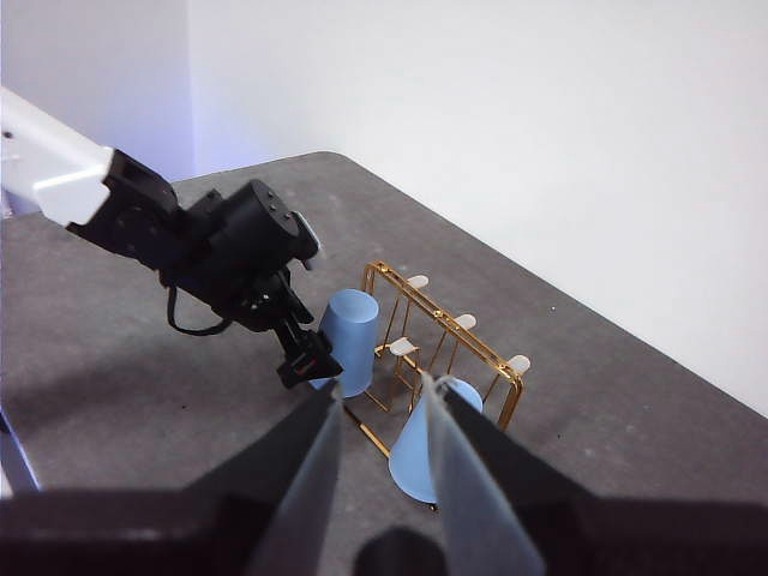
The approach-axis offset between the TCP and the pale blue ribbed cup located at (351, 318) is 37cm.
Horizontally, the pale blue ribbed cup located at (351, 318) is offset from the gripper to the left.
